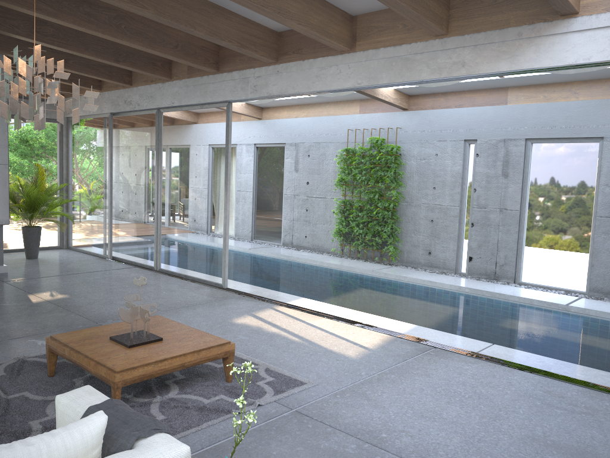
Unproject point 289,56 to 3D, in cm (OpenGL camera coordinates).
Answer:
(-19, 214, -657)

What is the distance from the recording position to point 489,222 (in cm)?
937

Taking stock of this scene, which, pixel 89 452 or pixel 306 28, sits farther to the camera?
pixel 306 28

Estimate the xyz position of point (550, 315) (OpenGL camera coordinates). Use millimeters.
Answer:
(3393, -1191, -7312)

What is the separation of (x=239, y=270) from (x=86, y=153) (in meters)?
3.91

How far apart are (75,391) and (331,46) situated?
447cm

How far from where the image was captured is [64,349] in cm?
402

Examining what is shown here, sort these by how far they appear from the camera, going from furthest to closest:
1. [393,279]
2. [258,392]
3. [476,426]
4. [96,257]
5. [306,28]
[96,257] > [393,279] > [306,28] > [258,392] > [476,426]

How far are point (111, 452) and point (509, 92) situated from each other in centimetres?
877

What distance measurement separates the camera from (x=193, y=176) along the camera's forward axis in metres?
8.28

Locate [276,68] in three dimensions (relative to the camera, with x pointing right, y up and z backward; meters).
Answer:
(-0.36, 2.04, -6.74)

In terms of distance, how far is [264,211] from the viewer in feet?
43.7

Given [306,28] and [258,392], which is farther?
[306,28]

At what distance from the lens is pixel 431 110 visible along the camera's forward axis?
1002 cm

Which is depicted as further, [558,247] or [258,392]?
[558,247]

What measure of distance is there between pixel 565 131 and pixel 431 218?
2.76m

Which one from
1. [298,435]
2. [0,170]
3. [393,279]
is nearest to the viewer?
[298,435]

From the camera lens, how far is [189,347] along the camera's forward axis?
4085 millimetres

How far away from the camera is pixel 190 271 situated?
844 cm

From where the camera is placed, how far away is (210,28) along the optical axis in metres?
5.91

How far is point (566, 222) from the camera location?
859cm

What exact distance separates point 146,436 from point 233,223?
11.9 m

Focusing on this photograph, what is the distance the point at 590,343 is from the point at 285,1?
5.00 metres
